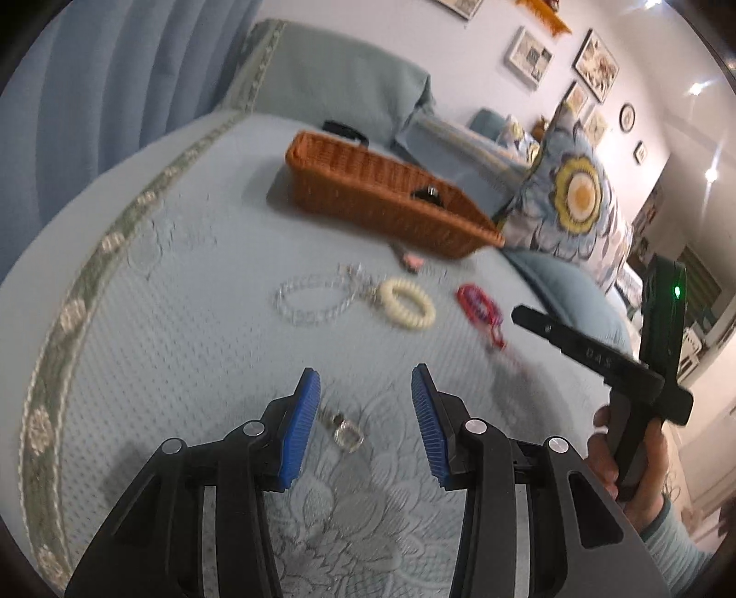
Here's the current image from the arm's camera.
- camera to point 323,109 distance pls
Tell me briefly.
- Roughly 0.938 metres.
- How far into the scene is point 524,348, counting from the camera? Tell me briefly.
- 0.289 metres.
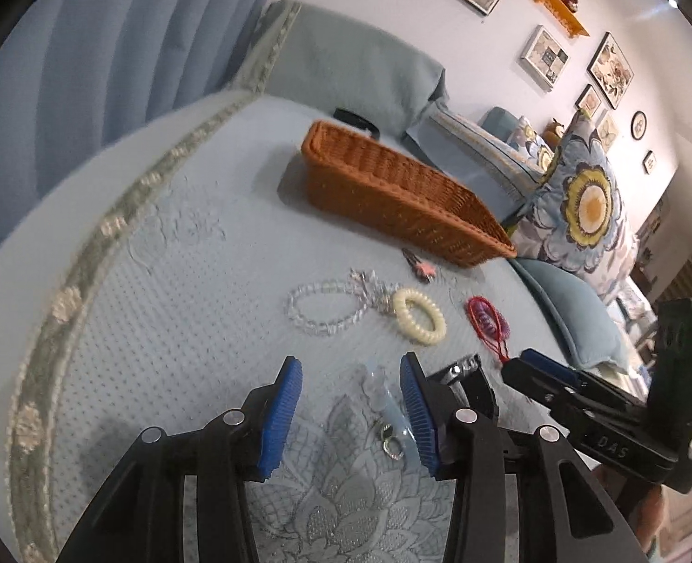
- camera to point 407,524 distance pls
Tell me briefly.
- Roughly 0.116 metres.
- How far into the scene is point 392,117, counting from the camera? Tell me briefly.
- 1.057 metres.
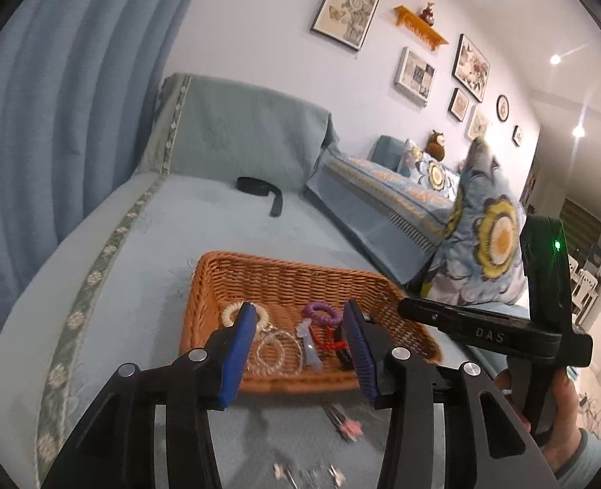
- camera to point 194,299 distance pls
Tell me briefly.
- Roughly 0.225 metres.
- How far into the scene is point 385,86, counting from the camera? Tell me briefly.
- 1.209 metres.
